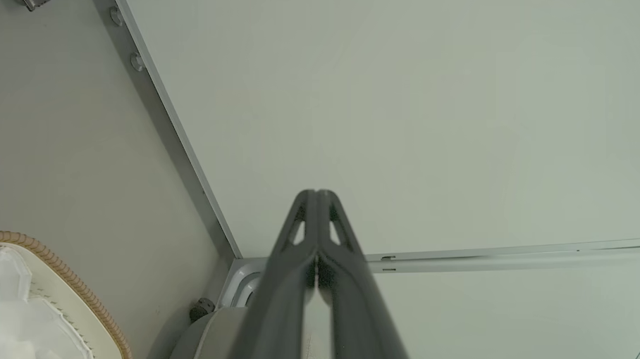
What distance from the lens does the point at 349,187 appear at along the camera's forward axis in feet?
2.535

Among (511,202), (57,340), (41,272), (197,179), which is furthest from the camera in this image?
(197,179)

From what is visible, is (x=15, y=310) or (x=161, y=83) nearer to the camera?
(x=15, y=310)

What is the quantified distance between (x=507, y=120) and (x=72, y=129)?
30.01 inches

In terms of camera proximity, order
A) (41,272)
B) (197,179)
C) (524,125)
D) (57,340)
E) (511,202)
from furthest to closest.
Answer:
1. (197,179)
2. (511,202)
3. (524,125)
4. (57,340)
5. (41,272)

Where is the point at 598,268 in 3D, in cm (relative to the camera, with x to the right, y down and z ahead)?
(68.0, 21.7, 83.8)

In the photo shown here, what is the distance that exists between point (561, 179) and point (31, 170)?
938mm

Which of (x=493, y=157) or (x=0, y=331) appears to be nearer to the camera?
(x=0, y=331)

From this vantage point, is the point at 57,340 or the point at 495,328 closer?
the point at 57,340

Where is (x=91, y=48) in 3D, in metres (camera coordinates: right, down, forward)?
(-0.413, -0.240, 0.599)

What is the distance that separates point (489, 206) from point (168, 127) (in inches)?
29.82

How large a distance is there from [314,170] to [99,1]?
0.533m

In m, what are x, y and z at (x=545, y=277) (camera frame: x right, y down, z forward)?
(0.572, 0.248, 0.875)

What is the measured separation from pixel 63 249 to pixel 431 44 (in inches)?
26.74

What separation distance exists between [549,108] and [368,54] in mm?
336

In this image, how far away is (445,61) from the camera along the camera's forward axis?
594 millimetres

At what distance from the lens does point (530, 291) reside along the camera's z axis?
2.977ft

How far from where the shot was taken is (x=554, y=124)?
0.636m

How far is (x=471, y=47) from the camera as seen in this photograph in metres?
0.577

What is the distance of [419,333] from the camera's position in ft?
3.495

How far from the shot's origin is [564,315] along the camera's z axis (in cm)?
94.8

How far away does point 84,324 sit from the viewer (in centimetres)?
40.9

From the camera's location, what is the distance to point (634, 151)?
25.40 inches
